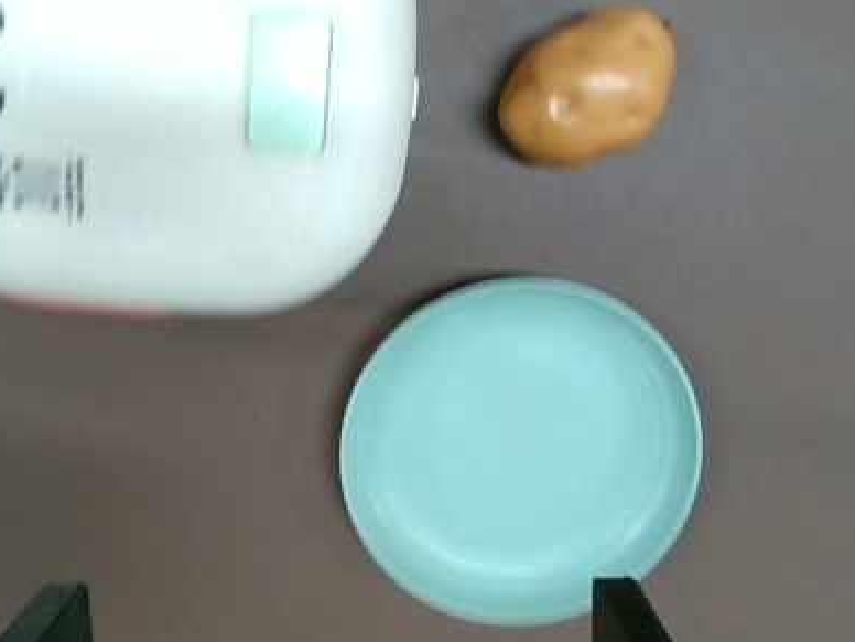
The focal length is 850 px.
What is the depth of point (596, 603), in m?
0.136
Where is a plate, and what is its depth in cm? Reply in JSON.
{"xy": [521, 448], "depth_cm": 47.9}
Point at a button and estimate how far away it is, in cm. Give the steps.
Position in the image: (285, 84)
Edge pixels: (284, 152), (291, 7)
Size in pixels = sqrt((291 - 284)**2 + (152 - 7)**2) = 145 px
True size ~ 4.5 cm
Depth = focal length * true size / size in pixels = 850 * 4.5 / 145 = 26.4 cm
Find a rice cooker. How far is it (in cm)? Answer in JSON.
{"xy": [131, 62], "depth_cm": 26.5}
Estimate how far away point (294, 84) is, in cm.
26.7
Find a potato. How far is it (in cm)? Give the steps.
Position in the image: (589, 89)
Edge pixels: (497, 120), (676, 56)
Size in pixels = sqrt((676 - 497)**2 + (120 - 56)**2) = 190 px
True size ~ 9.0 cm
Depth = focal length * true size / size in pixels = 850 * 9.0 / 190 = 40.3 cm
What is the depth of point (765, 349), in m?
0.478
